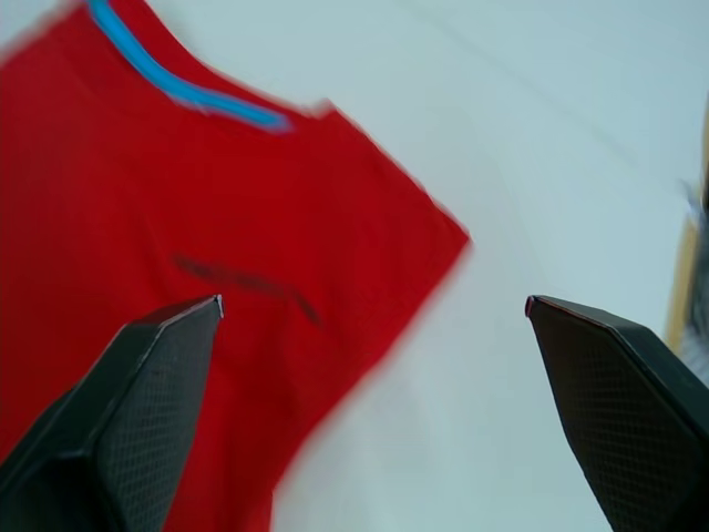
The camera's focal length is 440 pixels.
3D distance between the spot at pixel column 116, row 41 and the spot at pixel column 209, row 104 - 5.1 cm
3D distance between the spot at pixel column 643, row 487 and the spot at pixel column 203, row 55 - 24.4 cm
3D distance between the spot at pixel column 650, row 497 and the spot at pixel column 134, row 71 - 24.3 cm
depth reading for the spot at pixel column 650, row 497 - 6.2 cm
lens-to-spot at pixel column 203, row 55 distance - 22.2 cm
the spot at pixel column 209, row 104 z distance from camera - 21.4 cm
